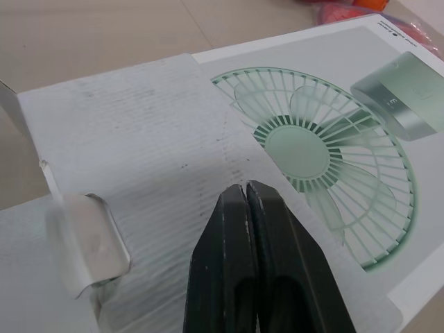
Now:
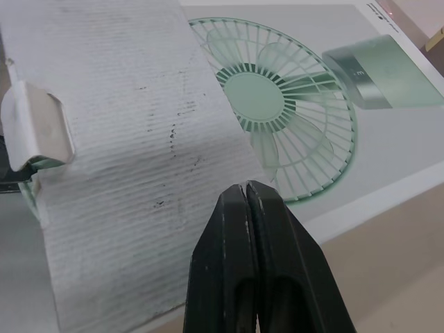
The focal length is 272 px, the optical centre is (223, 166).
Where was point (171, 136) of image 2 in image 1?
hidden
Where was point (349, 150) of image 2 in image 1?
[410, 191]
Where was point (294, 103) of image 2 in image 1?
[338, 150]
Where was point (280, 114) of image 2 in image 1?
[329, 166]
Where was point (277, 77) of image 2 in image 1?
[314, 125]
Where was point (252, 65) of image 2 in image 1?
[286, 116]
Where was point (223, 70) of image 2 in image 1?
[259, 128]
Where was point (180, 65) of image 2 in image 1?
[217, 128]
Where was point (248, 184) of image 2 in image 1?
on the gripper
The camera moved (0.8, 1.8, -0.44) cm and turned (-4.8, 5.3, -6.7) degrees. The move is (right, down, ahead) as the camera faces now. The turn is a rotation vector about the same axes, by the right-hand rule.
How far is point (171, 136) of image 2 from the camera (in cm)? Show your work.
Same point in image 1: hidden, so can't triangulate
Estimated depth: about 10.8 cm
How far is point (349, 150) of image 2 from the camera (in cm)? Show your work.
Same point in image 1: (410, 191)
Lens distortion: small
Corrected for the turn = (410, 191) rotated by (4.8, -5.3, 6.7) degrees = (371, 186)
Disparity in y = 186 - 150 = 36 px
Pixels from centre = 186 - 166 = 20 px
Depth = (focal length * move down - pixels from centre * move ahead) / disparity = (272 * 1.8 - 20 * (-0.44)) / 36 = (489.6 - (-8.8)) / 36 = 498.4 / 36 = 13.8 cm
